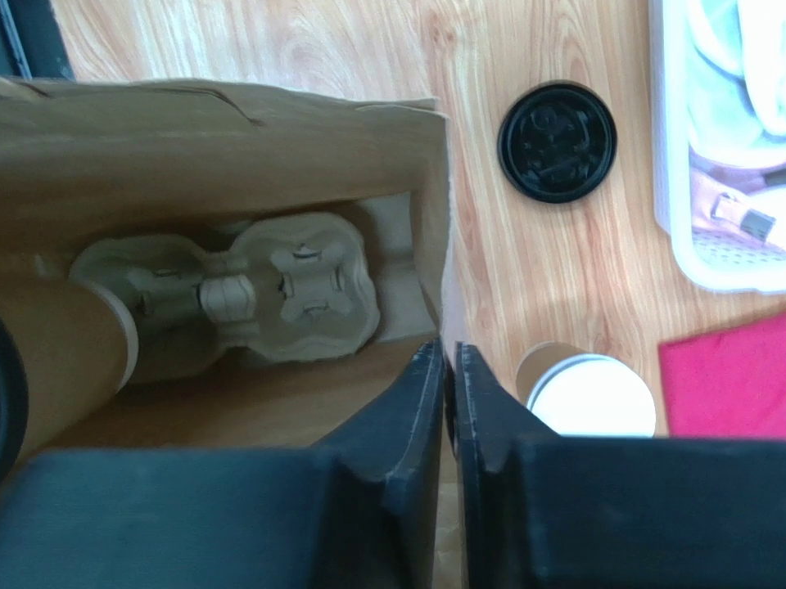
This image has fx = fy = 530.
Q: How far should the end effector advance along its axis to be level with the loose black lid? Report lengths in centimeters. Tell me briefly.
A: Looks like 27.2 cm.
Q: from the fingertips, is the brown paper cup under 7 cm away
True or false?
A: False.
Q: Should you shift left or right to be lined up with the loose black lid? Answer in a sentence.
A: I'd say right.
